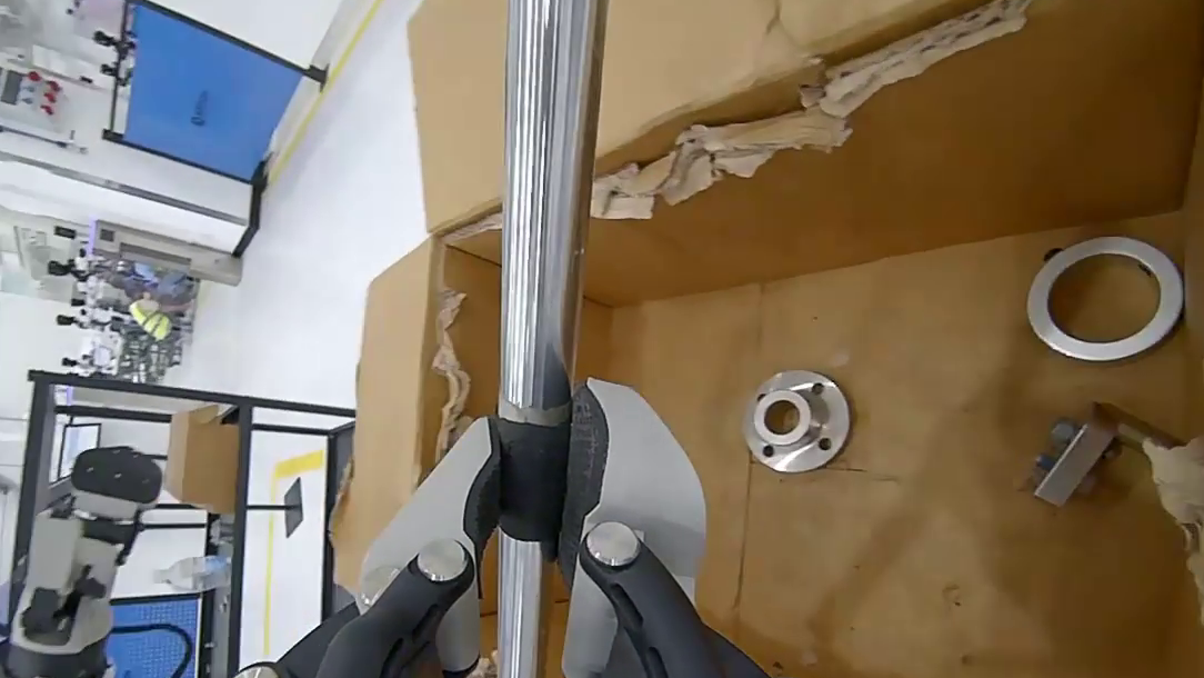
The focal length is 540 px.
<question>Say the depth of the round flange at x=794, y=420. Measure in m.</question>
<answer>About 0.290 m</answer>
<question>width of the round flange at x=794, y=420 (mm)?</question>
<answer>About 53 mm</answer>
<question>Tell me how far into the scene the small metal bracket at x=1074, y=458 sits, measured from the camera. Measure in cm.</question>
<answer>About 19.3 cm</answer>
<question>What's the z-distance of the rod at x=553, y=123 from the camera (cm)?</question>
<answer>About 8.3 cm</answer>
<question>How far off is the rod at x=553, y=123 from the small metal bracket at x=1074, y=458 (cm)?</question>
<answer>About 24.7 cm</answer>
